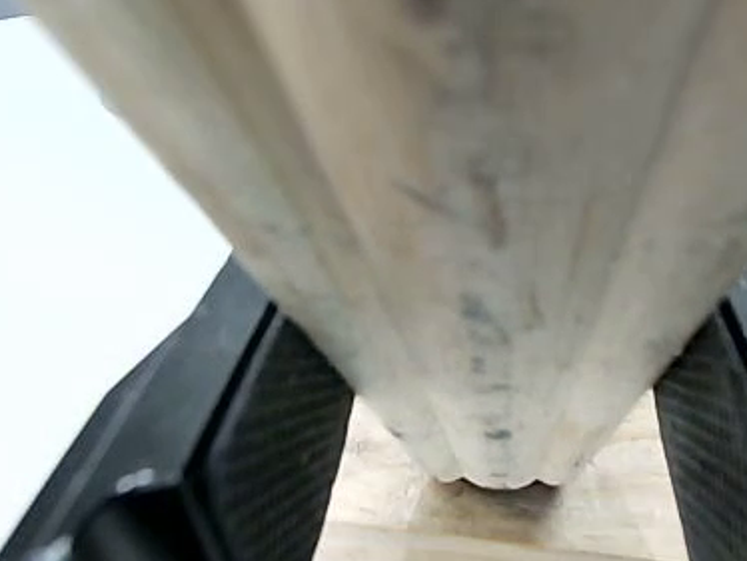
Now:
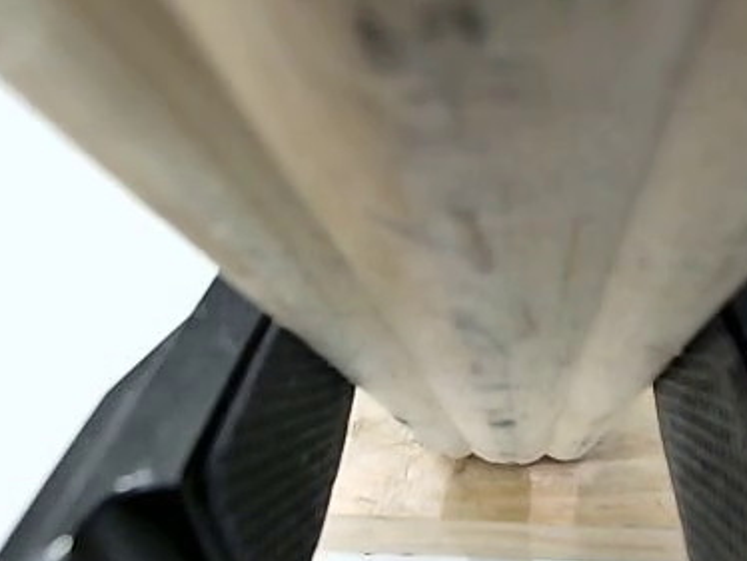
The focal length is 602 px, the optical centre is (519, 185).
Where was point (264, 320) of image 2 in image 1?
on the gripper
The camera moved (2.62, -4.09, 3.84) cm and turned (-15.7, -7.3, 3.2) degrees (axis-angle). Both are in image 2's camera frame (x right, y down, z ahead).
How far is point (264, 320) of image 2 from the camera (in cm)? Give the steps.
Same point in image 1: it moves with the camera, so can't triangulate
Depth by eye ≈ 6.4 cm
